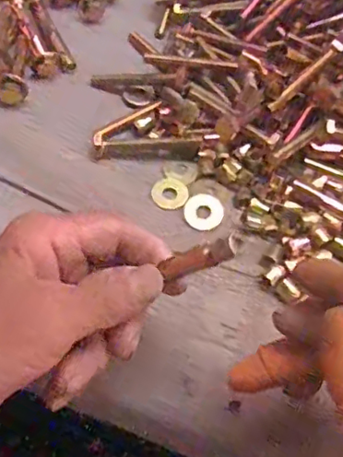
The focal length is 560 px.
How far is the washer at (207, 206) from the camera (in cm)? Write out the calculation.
Endpoints: (183, 212), (224, 212)
True size ≈ 2.3 cm
Apparent size = 224 - 183 = 41 px
Depth = focal length · true size / apparent size = 560 · 2.3 / 41 = 31.4 cm
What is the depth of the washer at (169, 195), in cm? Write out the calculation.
Endpoints: (150, 194), (189, 194)
True size ≈ 2.3 cm
Apparent size = 189 - 150 = 39 px
Depth = focal length · true size / apparent size = 560 · 2.3 / 39 = 33.0 cm
